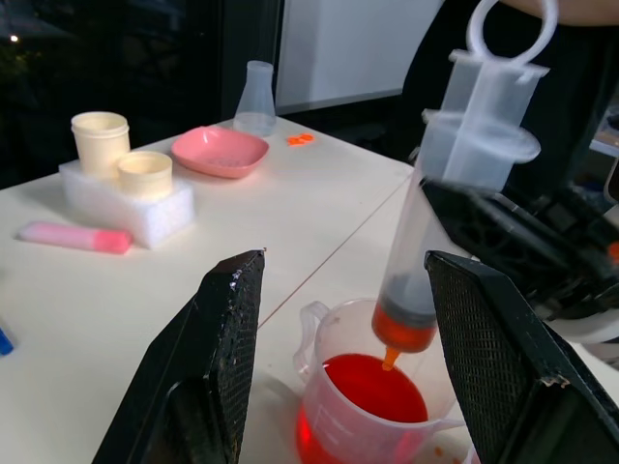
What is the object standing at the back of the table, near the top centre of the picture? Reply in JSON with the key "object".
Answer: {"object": "clear conical flask"}
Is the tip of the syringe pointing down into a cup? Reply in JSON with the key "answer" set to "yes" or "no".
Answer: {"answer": "yes"}
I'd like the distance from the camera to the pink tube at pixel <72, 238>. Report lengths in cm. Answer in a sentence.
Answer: I'd estimate 41.7 centimetres.
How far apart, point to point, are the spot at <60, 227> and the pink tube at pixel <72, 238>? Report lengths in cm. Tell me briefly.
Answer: Around 2.4 centimetres, point to point.
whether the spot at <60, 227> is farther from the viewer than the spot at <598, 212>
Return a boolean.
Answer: True
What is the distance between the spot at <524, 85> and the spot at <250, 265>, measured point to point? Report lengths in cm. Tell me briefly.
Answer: About 13.2 centimetres, straight-line.
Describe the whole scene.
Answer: A white table holds several pieces of lab-style equipment, with dark gripper fingers reaching in from the bottom of the view. Between them is a see-through measuring cup, and a large plastic syringe is held over it by another dark gripper. Further back are cream-coloured containers in a white foam block, a pink dish and a few other small items.
